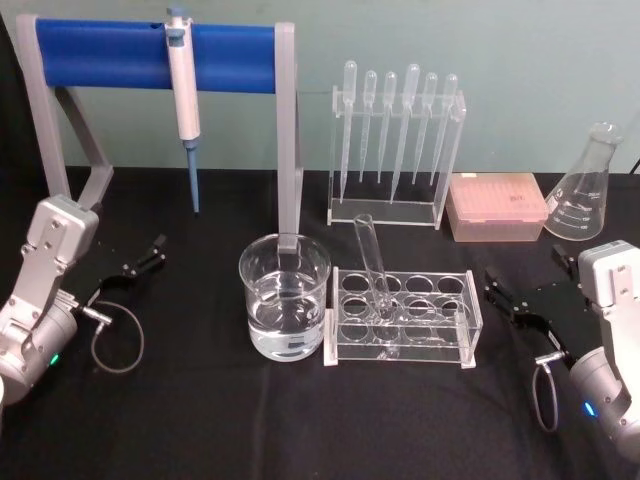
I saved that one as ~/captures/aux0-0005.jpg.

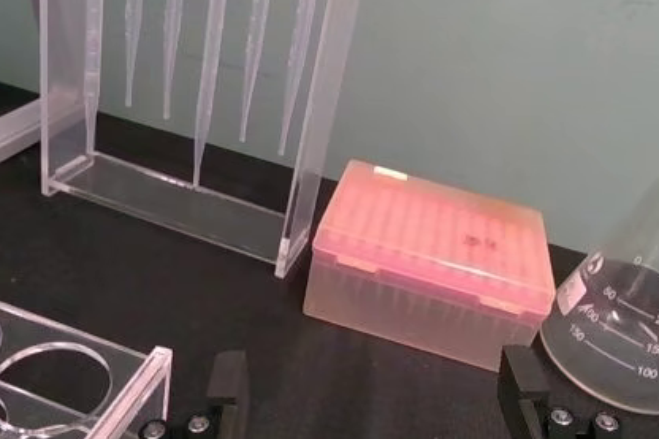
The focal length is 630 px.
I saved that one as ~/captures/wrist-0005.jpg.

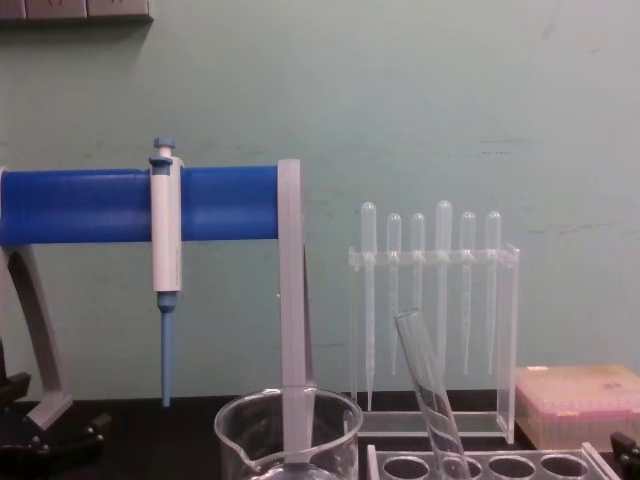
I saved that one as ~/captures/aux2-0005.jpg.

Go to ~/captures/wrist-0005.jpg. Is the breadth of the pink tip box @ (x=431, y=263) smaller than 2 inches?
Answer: no
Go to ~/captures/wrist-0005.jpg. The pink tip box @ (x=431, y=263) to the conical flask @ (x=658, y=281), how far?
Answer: They're about 4.1 inches apart.
